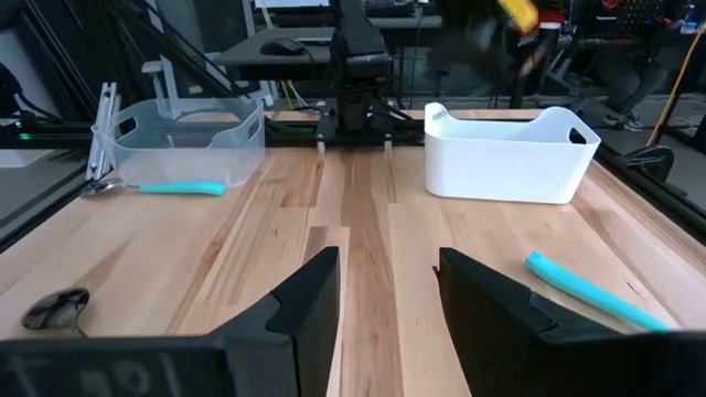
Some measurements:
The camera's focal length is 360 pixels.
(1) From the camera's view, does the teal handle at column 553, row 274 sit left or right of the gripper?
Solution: Right
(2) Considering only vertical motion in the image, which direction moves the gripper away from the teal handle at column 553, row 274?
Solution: Up
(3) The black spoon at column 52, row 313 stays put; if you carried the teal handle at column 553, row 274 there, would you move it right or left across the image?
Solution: Left
